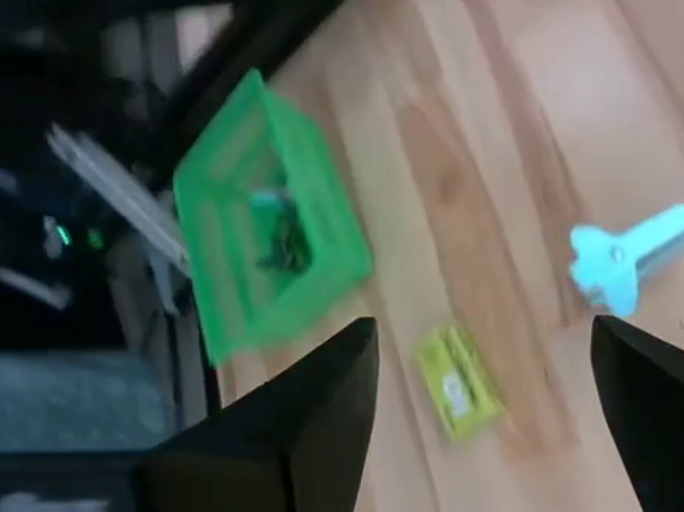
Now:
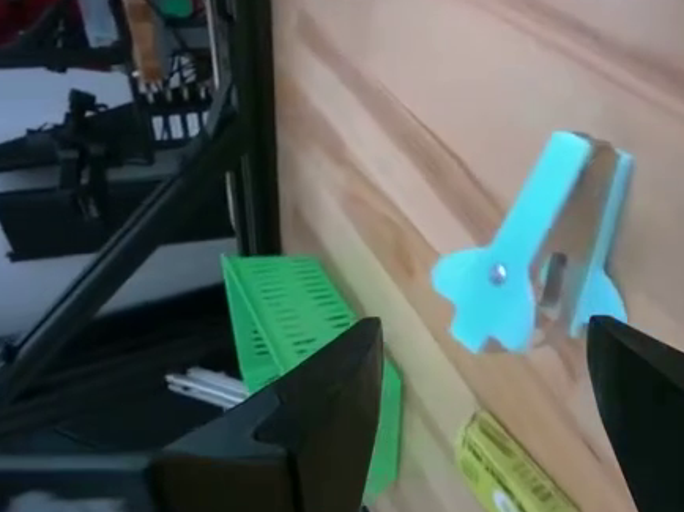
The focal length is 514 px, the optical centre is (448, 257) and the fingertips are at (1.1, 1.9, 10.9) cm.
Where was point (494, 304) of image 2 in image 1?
[612, 269]
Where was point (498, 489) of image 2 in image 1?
[454, 373]
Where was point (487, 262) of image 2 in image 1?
[610, 246]
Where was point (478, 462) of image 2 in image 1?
[446, 350]
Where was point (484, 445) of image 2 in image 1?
[458, 341]
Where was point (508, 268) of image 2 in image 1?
[623, 257]
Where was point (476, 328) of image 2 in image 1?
[596, 275]
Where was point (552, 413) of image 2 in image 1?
[527, 342]
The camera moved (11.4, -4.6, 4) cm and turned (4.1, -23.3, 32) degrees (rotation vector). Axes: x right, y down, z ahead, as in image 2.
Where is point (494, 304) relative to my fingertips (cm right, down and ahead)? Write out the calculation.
Match in image 1: (612, 269)
Lens distortion: small
With the camera's turn undone = (612, 269) rotated by (-4.1, 23.3, -32) degrees = (866, 134)
Shift in x = 866 - 494 = 372 px
Pixels from centre = 866 - 448 = 418 px
Depth = (focal length * move right - pixels from centre * move ahead) / shift = (514 * 11.4 - 418 * 4) / 372 = (5859.6 - 1672) / 372 = 4187.6 / 372 = 11.3 cm
Right of the camera = (x - centre x) * depth / focal length = (494 - 448) * 11.3 / 514 = 1.0 cm
Down from the camera = (y - centre y) * depth / focal length = (304 - 257) * 11.3 / 514 = 1.0 cm
From the fingertips = (right, down, depth) - fingertips = (1.0, 1.0, 11.3) - (1.1, 1.9, 10.9) = (-0.1, -0.9, 0.4) cm
Would the fingertips close on that exact spot? maybe
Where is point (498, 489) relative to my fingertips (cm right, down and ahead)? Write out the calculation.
Match in image 1: (454, 373)
Lens distortion: small
With the camera's turn undone = (454, 373) rotated by (-4.1, 23.3, -32) degrees = (751, 340)
Shift in x = 751 - 498 = 253 px
Pixels from centre = 751 - 448 = 303 px
Depth = (focal length * move right - pixels from centre * move ahead) / shift = (514 * 11.4 - 303 * 4) / 253 = (5859.6 - 1212) / 253 = 4647.6 / 253 = 18.4 cm
Right of the camera = (x - centre x) * depth / focal length = (498 - 448) * 18.4 / 514 = 1.8 cm
Down from the camera = (y - centre y) * depth / focal length = (489 - 257) * 18.4 / 514 = 8.3 cm
From the fingertips = (right, down, depth) - fingertips = (1.8, 8.3, 18.4) - (1.1, 1.9, 10.9) = (0.7, 6.4, 7.5) cm
Would the fingertips close on that exact spot? no
